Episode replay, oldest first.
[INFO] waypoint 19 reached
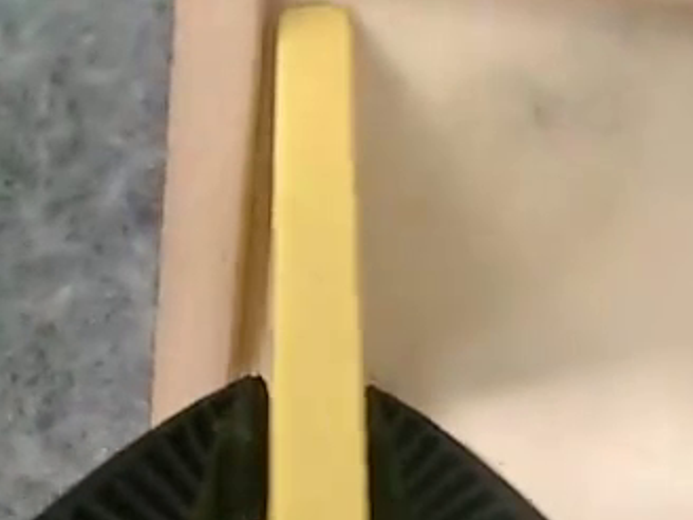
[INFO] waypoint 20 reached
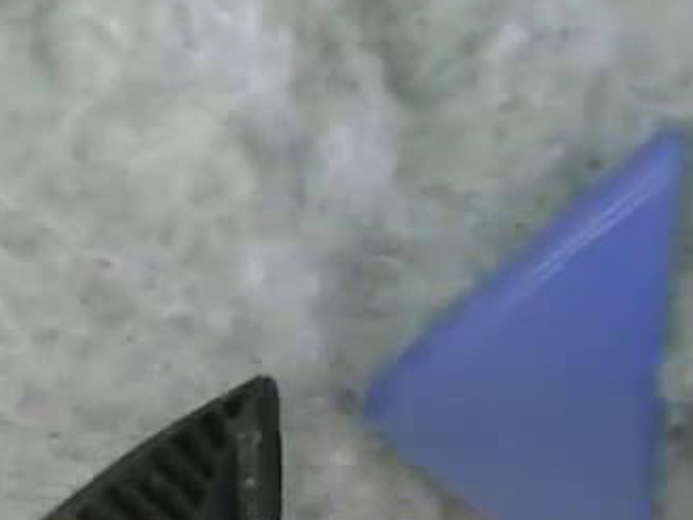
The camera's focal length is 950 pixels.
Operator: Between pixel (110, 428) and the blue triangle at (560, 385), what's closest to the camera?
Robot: the blue triangle at (560, 385)
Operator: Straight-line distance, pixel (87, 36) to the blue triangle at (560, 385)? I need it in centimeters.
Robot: 7.2cm
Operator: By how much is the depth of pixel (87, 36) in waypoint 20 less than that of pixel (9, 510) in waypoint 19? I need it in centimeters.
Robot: 5.3cm
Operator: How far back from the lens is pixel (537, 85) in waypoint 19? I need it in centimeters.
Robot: 13.3cm
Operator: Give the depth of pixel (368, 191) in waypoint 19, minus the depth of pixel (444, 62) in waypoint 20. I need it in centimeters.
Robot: 3.0cm
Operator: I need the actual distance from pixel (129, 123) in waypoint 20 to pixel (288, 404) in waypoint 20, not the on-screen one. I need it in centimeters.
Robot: 4.5cm
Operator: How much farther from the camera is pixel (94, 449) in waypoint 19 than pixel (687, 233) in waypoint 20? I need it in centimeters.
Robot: 4.9cm
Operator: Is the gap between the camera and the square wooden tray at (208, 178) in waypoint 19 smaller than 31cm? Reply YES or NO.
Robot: YES
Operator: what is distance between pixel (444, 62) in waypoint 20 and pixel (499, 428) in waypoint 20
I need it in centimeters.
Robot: 4.8cm
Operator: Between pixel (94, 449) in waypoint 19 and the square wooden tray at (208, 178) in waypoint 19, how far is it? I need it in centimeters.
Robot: 5.5cm
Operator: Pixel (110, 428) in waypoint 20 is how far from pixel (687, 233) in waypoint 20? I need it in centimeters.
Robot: 8.5cm
